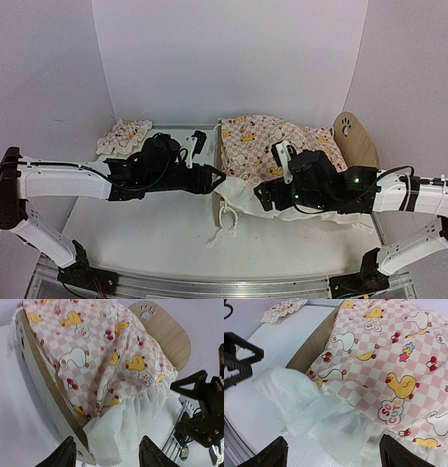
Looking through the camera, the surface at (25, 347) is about 19.7 cm away.
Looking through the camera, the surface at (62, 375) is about 19.6 cm away.
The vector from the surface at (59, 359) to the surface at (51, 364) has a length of 1.9 cm.
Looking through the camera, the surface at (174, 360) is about 45.4 cm away.
